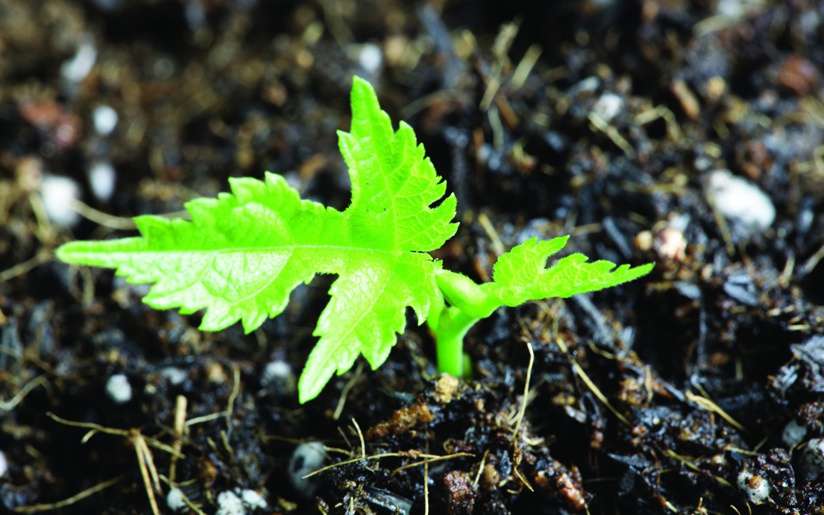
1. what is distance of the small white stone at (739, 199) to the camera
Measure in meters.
I'd say 0.073 m.
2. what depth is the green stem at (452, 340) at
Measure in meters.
The camera is 0.062 m from the green stem at (452, 340).
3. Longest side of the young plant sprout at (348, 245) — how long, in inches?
Best guess, 1.6 in.
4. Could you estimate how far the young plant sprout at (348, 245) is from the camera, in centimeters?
5.9 cm from the camera.
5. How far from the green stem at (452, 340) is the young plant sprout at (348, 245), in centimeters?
I get 1.1 cm.
